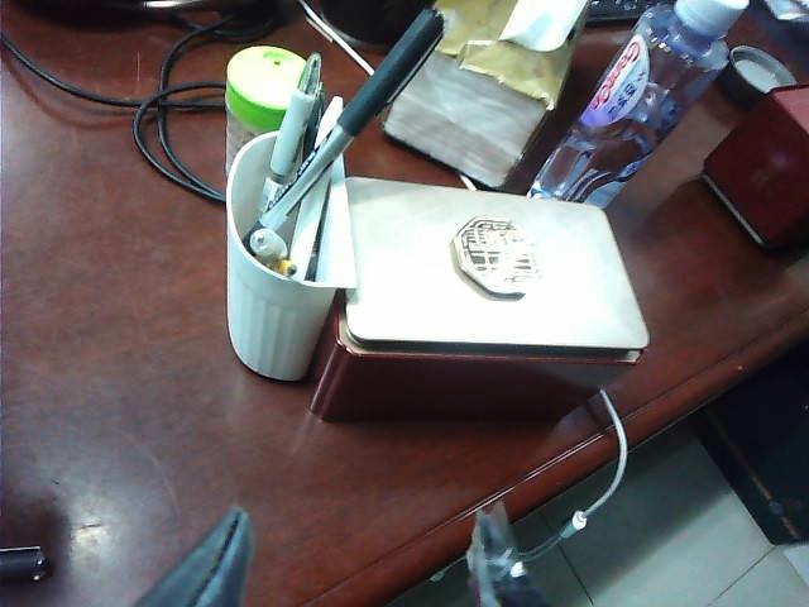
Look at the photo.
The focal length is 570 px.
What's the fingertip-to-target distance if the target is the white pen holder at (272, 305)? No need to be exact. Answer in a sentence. The white pen holder at (272, 305) is located 164 millimetres from the end effector's fingertips.
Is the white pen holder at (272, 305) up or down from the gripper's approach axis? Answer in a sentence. To aim directly at the white pen holder at (272, 305), the end effector must shift, in its own frame, down.
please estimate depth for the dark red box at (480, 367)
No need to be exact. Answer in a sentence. The estimated depth of the dark red box at (480, 367) from the camera is 269 millimetres.
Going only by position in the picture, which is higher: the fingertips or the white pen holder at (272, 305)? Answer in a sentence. The white pen holder at (272, 305) is higher in the picture.
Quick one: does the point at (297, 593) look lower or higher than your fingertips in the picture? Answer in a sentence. In the picture, the point at (297, 593) appears lower than the fingertips.
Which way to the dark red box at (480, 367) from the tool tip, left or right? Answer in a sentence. In the photo, the dark red box at (480, 367) is found to the right of the gripper.
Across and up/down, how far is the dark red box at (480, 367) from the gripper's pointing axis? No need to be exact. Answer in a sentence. To center the dark red box at (480, 367) on the tool axis, the gripper moves 38 millimetres to the right and 85 millimetres down.
